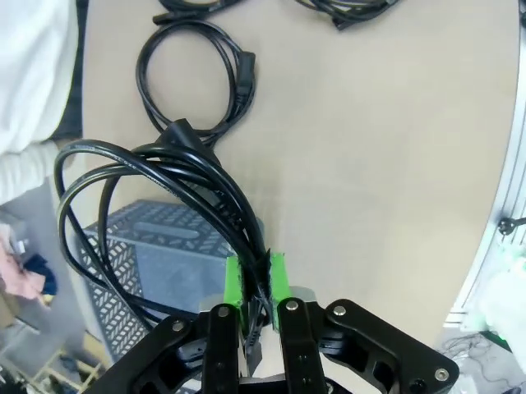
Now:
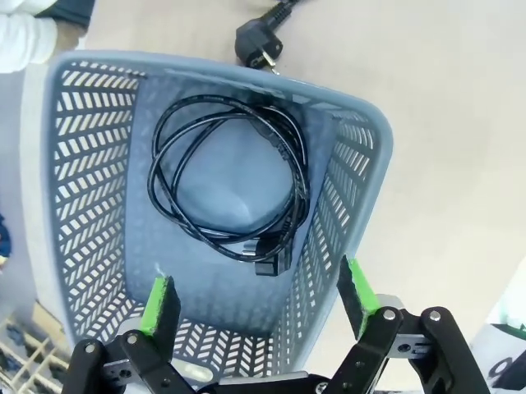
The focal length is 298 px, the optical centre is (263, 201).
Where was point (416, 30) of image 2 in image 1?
[310, 141]
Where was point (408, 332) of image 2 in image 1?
on the gripper
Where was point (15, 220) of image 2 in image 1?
[56, 261]
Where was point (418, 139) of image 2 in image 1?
[325, 224]
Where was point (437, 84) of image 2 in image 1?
[334, 180]
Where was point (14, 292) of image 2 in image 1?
[63, 325]
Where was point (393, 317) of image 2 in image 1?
on the gripper
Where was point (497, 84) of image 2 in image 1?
[397, 163]
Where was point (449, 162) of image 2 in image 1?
[356, 235]
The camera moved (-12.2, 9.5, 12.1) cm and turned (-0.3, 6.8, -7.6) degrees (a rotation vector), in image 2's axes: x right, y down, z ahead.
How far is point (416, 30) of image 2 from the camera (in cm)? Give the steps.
Match in image 1: (310, 141)
Lens distortion: too large to triangulate
Depth ≈ 22.3 cm
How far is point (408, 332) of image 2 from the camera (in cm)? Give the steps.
Match in image 1: it moves with the camera, so can't triangulate
Depth ≈ 8.8 cm
